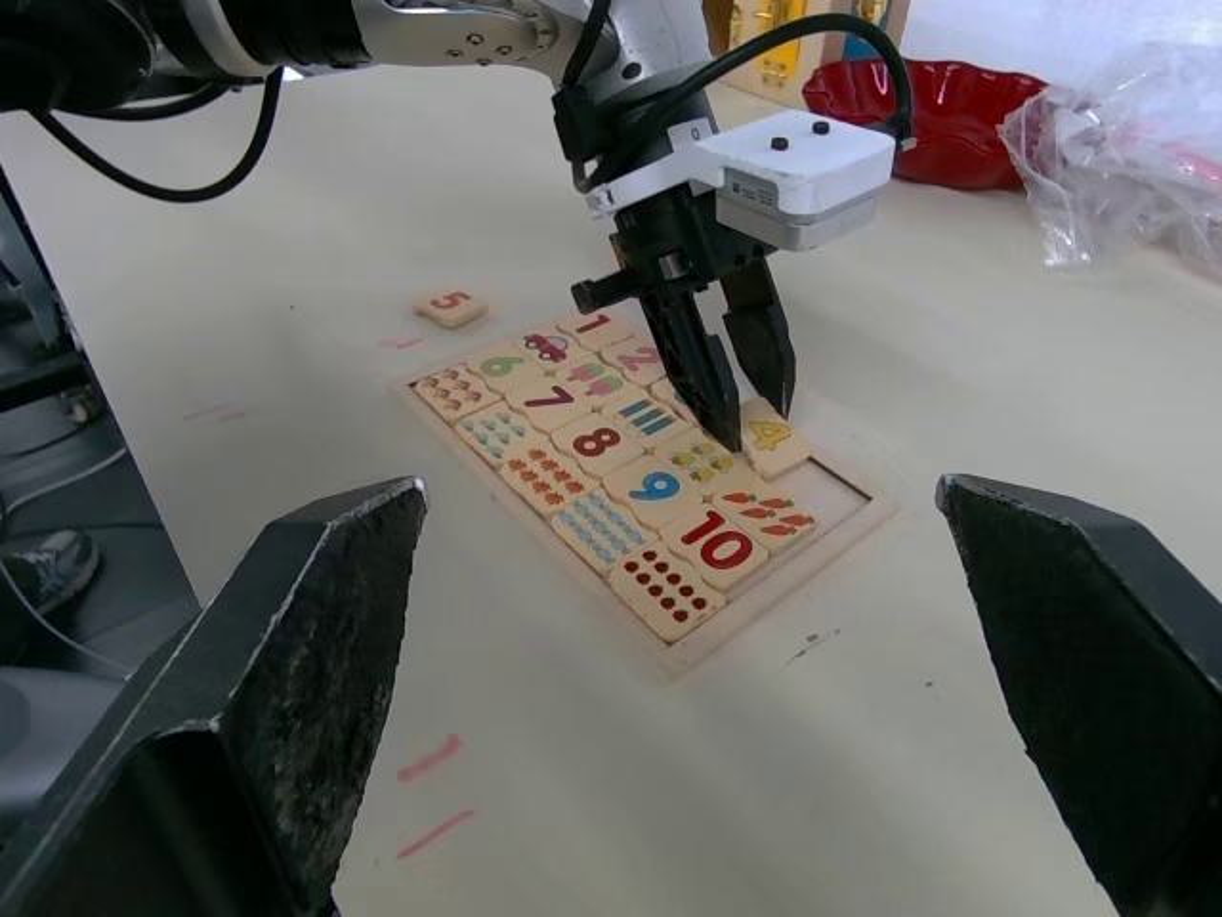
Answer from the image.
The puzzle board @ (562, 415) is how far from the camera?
approximately 33.8 cm
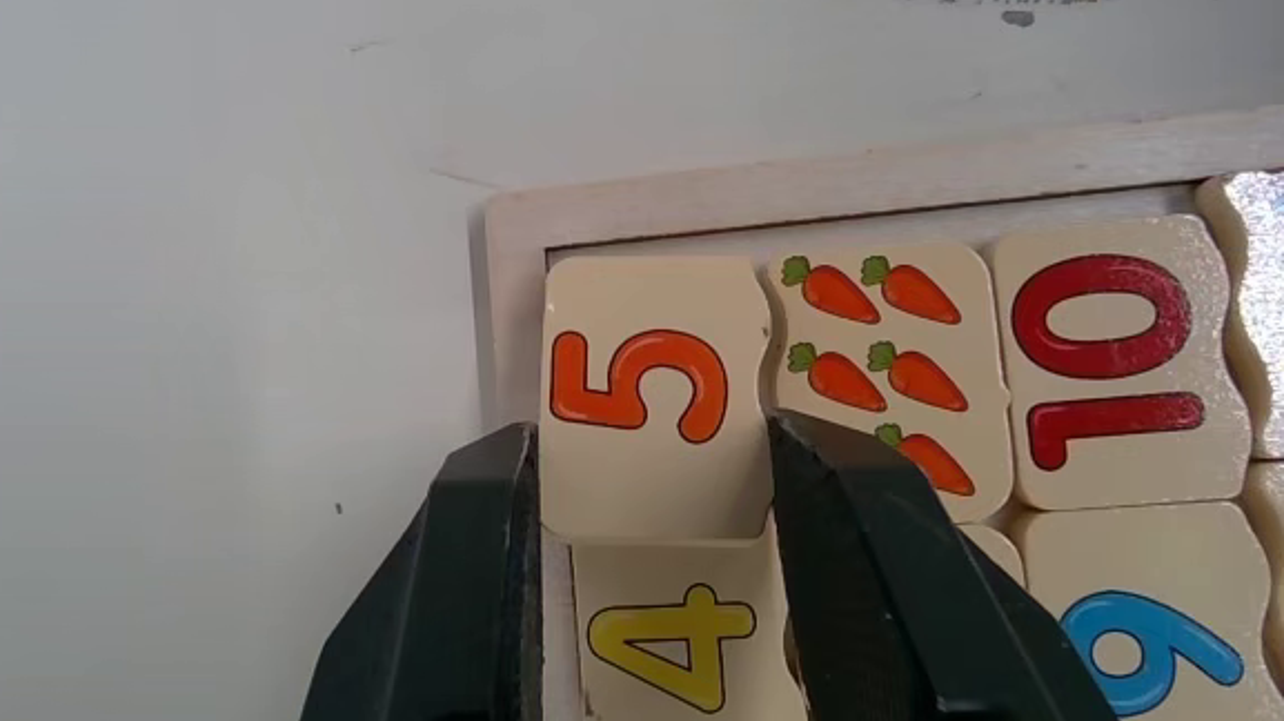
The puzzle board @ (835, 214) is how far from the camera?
approximately 11.7 cm
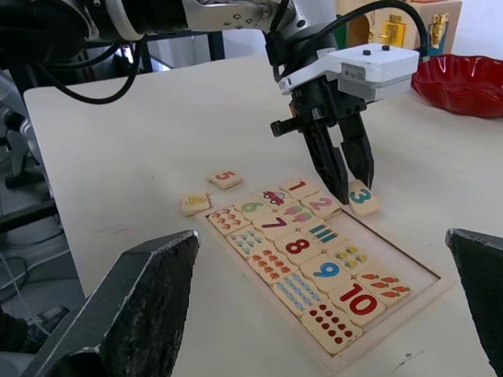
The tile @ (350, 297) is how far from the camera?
approximately 26.5 cm
